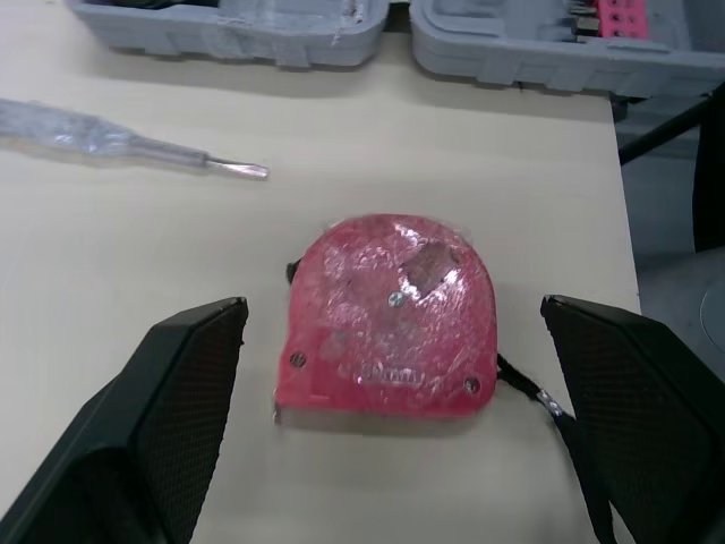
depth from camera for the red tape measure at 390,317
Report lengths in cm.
12.4 centimetres

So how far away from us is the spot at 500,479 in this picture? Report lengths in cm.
11.2 centimetres

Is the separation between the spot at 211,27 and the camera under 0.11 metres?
no

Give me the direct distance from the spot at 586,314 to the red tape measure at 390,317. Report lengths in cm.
5.3 centimetres

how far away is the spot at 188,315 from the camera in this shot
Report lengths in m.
0.083 metres

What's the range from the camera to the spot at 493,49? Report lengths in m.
0.153 metres

